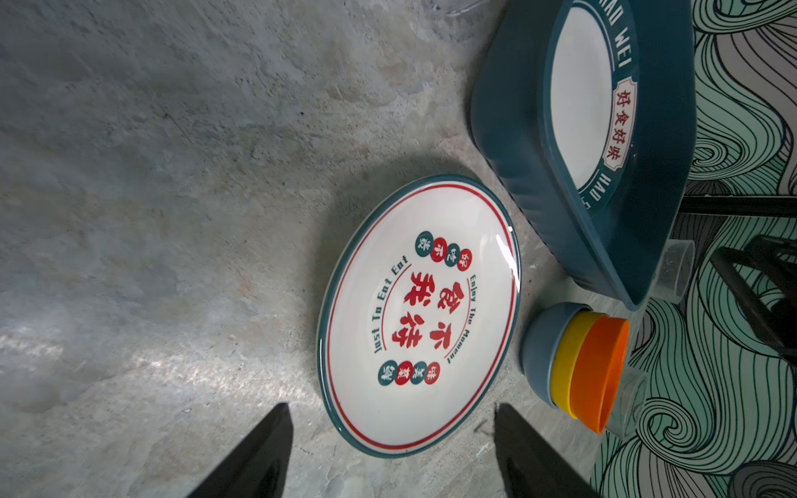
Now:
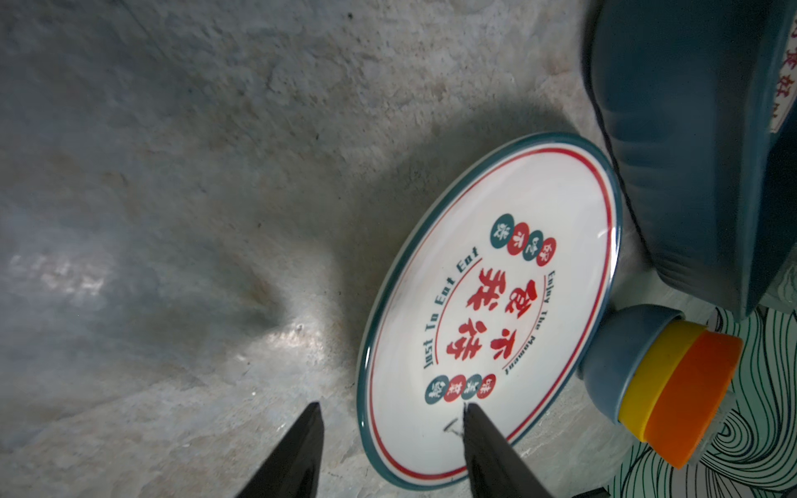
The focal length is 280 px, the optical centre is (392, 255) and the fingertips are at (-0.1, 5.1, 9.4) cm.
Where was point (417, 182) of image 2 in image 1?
[355, 211]
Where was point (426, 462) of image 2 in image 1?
[385, 434]
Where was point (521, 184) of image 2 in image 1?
[431, 209]
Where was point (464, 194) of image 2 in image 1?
[385, 215]
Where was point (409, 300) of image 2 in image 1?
[353, 295]
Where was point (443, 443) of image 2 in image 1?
[398, 419]
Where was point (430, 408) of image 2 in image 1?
[383, 389]
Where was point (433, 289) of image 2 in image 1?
[374, 287]
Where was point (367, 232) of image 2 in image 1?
[322, 245]
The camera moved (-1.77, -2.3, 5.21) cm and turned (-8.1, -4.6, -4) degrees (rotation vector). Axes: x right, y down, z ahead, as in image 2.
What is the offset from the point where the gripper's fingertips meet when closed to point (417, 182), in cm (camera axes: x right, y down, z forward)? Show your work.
In image 1: (355, 211)
Lens distortion: small
Without the rotation = (355, 211) rotated by (8.1, 4.6, 4) degrees = (381, 168)
Shift in x = 381 − 417 = -36 px
Pixels from centre = 381 − 392 = -11 px
Depth = (focal length × move right − pixels from centre × move ahead) / shift = (280 × (-1.77) − (-11) × 5.21) / (-36) = (-495.6 − (-57.31)) / (-36) = -438.29 / (-36) = 12.2 cm
Right of the camera ≈ 1.1 cm
Down from the camera ≈ -3.0 cm
Offset = (right, down, depth) − fingertips = (1.1, -3.0, 12.2) − (-0.1, 5.1, 9.4) = (1.2, -8.1, 2.8) cm
Would the fingertips close on that exact spot? no
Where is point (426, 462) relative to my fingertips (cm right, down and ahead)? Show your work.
In image 1: (385, 434)
Lens distortion: small
Without the rotation = (385, 434) rotated by (8.1, 4.6, 4) degrees = (397, 382)
Shift in y = 382 − 462 = -80 px
Pixels from centre = 382 − 255 = 127 px
Depth = (focal length × move down − pixels from centre × move ahead) / shift = (280 × (-2.3) − 127 × 5.21) / (-80) = (-644 − 661.67) / (-80) = -1305.67 / (-80) = 16.3 cm
Right of the camera ≈ 2.0 cm
Down from the camera ≈ 11.2 cm
Offset = (right, down, depth) − fingertips = (2.0, 11.2, 16.3) − (-0.1, 5.1, 9.4) = (2.1, 6.1, 6.9) cm
Would the fingertips close on that exact spot? no
